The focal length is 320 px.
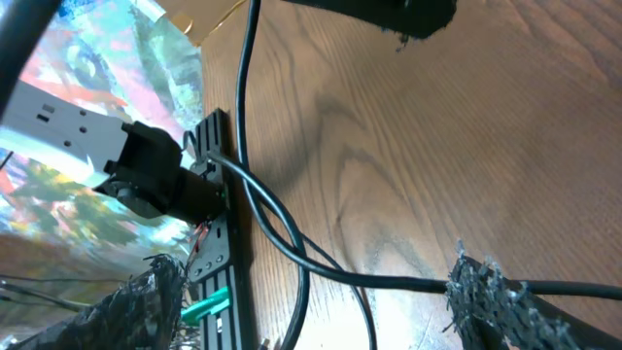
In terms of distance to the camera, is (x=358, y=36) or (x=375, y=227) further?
(x=358, y=36)

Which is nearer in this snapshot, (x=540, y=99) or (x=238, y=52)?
(x=540, y=99)

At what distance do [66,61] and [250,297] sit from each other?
826 mm

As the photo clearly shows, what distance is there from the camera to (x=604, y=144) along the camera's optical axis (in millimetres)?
231

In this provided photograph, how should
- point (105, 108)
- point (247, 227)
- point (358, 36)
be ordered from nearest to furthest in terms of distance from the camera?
1. point (247, 227)
2. point (358, 36)
3. point (105, 108)

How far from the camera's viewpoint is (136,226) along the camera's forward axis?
132.4 centimetres

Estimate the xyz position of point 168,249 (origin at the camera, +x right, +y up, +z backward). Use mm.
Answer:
(-661, -361, -1490)

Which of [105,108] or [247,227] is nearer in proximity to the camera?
[247,227]

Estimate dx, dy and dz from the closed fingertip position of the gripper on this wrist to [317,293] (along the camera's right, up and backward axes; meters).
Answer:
(0.009, -0.084, -0.218)

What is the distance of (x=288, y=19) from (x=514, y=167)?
0.491 m

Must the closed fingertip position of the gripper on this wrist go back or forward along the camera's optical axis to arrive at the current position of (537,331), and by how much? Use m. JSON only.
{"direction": "back", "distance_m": 0.034}

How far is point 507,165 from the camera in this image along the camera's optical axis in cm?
26.3

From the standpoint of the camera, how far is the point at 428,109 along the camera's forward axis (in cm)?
33.2

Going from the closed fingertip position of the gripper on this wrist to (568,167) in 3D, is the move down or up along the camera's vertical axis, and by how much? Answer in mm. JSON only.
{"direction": "up", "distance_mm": 39}

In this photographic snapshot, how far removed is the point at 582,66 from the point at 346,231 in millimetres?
251

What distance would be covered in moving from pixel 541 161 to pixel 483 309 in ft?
0.744

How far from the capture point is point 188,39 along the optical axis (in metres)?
0.819

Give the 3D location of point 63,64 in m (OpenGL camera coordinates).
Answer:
(-0.628, 0.279, -0.803)

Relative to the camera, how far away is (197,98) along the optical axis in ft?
3.130

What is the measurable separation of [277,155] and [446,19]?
1.161 feet

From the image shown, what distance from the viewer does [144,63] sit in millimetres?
846

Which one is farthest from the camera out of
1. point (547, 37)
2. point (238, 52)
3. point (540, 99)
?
point (238, 52)

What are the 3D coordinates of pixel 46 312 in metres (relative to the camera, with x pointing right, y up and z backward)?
(-1.054, -0.561, -1.257)

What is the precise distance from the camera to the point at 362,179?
341 mm

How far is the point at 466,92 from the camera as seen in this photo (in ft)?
1.032

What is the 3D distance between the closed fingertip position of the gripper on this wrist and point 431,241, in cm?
20.8

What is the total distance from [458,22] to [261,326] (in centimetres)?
40.3
